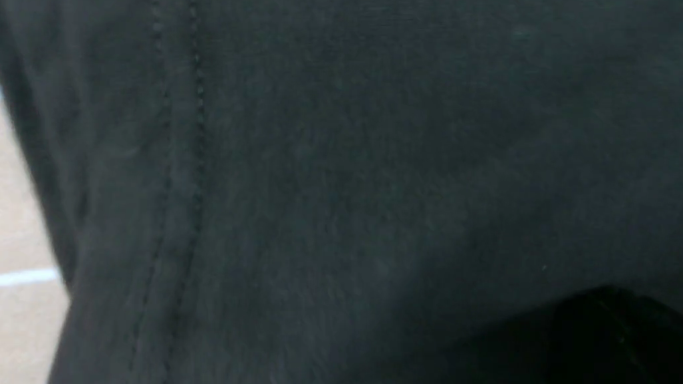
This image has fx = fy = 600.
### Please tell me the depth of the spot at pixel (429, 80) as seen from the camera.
11.0 cm

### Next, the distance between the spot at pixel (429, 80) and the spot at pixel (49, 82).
7.1 cm

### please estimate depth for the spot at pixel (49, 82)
11.5 cm

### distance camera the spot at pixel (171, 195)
11.3 cm

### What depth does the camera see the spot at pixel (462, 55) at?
10.9 cm

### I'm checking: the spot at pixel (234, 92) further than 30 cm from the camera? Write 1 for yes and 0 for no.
0

